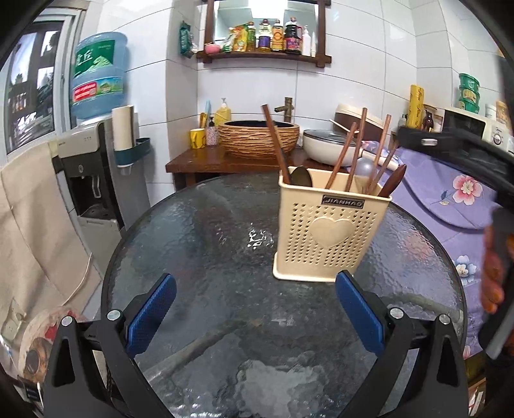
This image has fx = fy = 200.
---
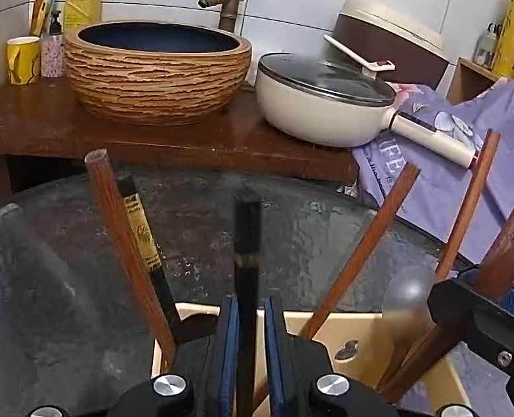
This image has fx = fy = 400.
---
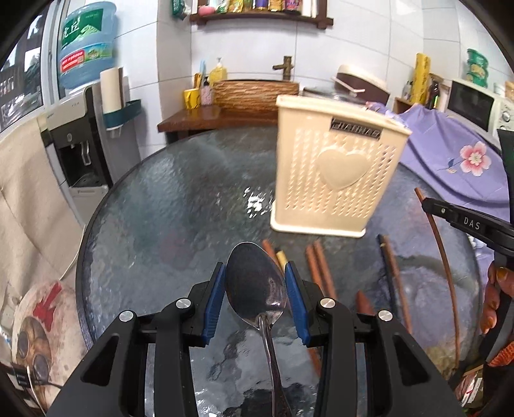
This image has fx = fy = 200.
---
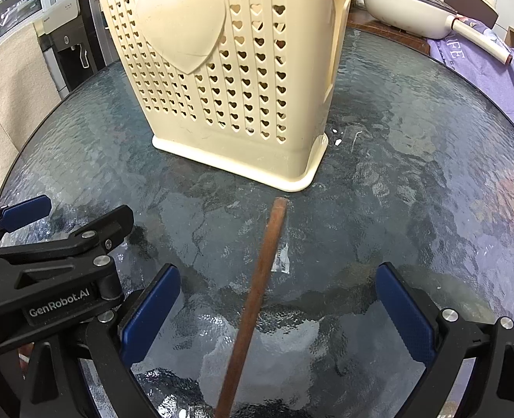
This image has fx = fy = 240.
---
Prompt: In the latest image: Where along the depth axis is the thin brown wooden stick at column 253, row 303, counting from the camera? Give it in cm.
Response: 11.2 cm

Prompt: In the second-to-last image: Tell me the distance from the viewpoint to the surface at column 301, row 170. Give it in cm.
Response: 19.2 cm

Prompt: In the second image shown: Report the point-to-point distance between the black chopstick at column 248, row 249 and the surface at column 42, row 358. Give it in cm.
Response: 27.3 cm

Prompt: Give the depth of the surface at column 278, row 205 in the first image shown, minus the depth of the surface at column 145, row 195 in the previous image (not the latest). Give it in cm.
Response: 19.0 cm

